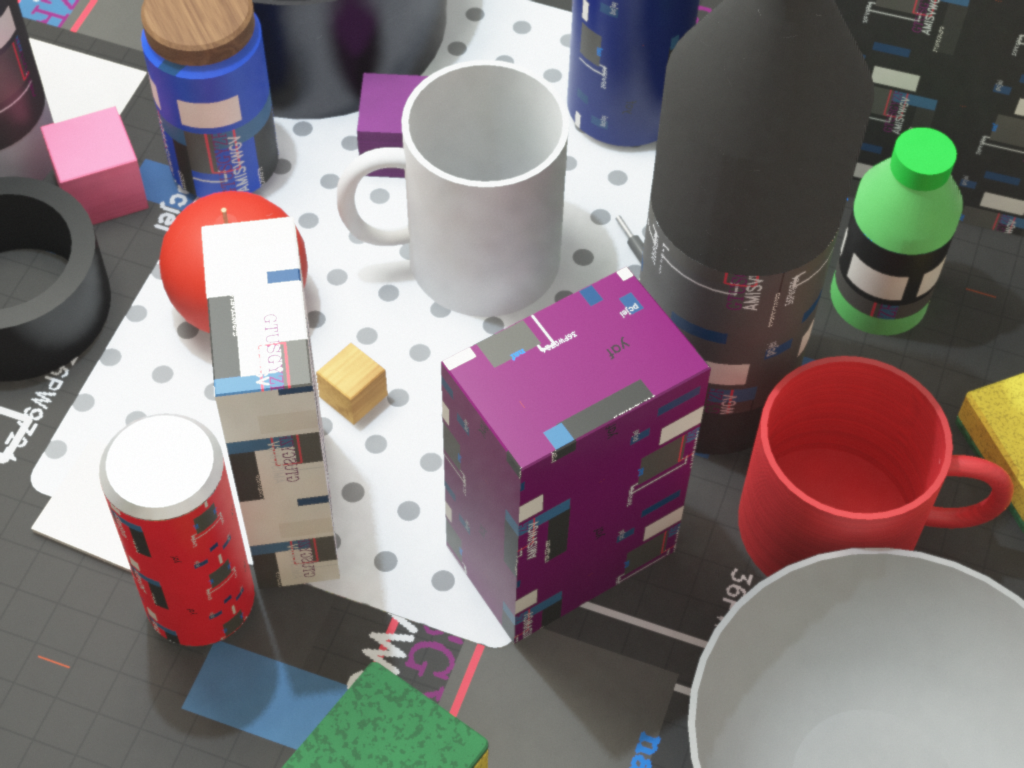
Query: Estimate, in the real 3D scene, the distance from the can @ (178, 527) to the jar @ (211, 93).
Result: about 11 inches
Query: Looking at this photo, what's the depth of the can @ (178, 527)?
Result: about 30 inches
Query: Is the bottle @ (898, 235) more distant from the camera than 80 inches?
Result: nope
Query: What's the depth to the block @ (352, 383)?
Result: about 36 inches
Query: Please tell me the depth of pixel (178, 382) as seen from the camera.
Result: about 37 inches
